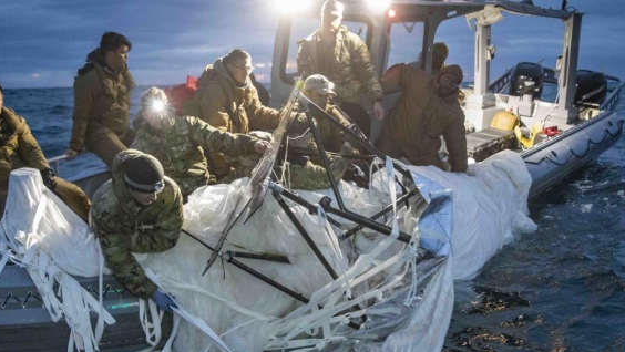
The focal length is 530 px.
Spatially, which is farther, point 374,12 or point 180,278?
point 374,12

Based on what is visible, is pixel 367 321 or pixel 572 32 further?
pixel 572 32

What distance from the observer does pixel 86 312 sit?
3650 millimetres

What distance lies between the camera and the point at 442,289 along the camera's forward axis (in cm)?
388

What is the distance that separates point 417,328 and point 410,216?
0.89m

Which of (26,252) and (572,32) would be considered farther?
(572,32)

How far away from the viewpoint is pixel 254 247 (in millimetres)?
4079

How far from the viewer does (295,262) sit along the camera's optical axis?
4.02 meters

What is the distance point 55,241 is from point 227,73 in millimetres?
2192

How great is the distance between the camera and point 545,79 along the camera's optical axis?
1241 cm

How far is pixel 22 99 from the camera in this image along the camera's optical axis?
5835cm

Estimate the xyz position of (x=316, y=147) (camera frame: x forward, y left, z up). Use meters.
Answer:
(5.19, -0.04, 0.27)

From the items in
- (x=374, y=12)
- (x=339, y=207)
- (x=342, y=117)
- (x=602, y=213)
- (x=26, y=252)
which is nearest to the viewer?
(x=26, y=252)

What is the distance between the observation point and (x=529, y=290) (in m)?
5.80

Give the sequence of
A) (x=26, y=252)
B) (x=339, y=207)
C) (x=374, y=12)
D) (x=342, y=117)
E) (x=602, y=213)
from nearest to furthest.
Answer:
1. (x=26, y=252)
2. (x=339, y=207)
3. (x=342, y=117)
4. (x=374, y=12)
5. (x=602, y=213)

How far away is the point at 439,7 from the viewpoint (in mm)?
6838

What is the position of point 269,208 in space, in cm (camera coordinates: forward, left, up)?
(401, 32, -25)

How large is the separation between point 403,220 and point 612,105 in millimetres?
9156

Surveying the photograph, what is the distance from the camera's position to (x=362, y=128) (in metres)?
6.35

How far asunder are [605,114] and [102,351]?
10.4 metres

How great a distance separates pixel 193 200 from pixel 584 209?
7057mm

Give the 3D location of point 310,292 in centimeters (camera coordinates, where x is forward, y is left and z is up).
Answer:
(403, 1, -89)

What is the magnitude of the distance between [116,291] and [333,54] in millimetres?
3401
